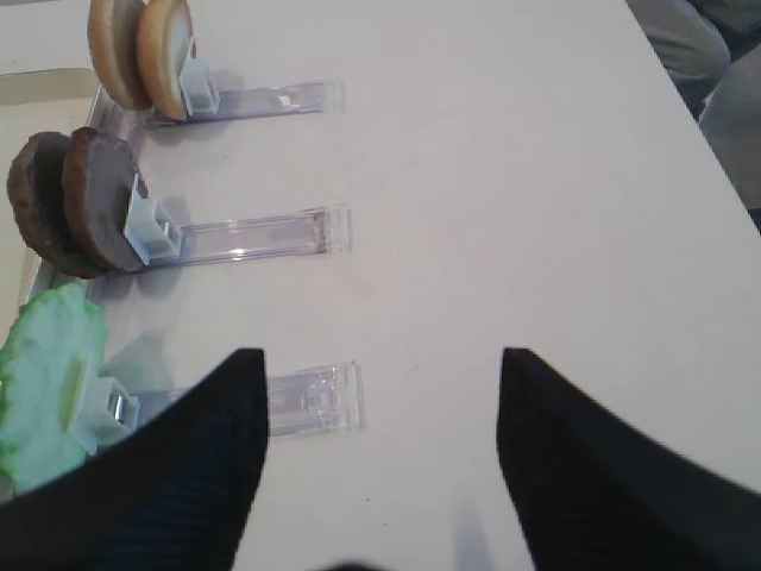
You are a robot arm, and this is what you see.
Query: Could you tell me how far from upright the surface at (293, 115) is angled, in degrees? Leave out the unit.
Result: 90
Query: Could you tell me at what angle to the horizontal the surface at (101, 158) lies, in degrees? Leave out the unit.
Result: 89
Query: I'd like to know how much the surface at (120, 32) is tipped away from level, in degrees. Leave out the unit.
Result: 71
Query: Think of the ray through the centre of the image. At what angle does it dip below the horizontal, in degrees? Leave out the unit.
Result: 56
